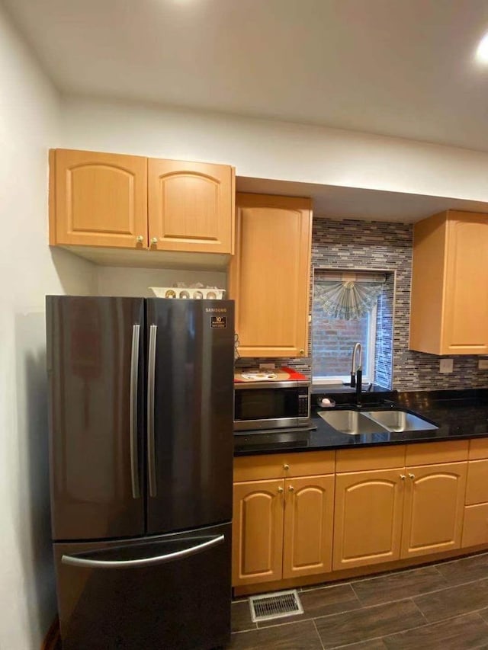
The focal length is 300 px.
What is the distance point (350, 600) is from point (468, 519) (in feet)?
2.88

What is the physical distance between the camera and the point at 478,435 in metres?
1.77

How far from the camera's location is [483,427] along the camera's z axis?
1.88m

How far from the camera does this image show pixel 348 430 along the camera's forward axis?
7.29 feet

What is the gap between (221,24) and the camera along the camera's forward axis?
1.10m

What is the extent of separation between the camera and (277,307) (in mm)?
1826

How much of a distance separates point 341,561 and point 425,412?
1.15m

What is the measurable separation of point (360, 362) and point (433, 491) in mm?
957

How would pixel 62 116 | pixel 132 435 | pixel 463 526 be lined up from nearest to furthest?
pixel 132 435
pixel 62 116
pixel 463 526

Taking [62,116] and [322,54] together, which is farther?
[62,116]

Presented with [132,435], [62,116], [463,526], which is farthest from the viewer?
[463,526]

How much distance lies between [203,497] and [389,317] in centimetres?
194

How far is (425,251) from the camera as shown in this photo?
2238 millimetres

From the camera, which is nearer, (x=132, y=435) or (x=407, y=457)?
(x=132, y=435)

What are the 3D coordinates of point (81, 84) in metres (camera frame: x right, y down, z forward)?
(-0.77, -1.14, 1.41)

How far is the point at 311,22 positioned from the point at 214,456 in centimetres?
173

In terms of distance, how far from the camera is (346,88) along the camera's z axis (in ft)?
4.57

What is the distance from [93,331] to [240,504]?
3.77 feet

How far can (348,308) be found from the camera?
2.41 m

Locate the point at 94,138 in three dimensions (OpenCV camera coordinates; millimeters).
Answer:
(-744, -932, 1485)

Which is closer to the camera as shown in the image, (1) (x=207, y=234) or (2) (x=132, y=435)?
(2) (x=132, y=435)

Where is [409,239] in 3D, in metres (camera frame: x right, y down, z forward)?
(1.31, -0.68, 2.37)

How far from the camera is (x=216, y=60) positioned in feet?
4.14
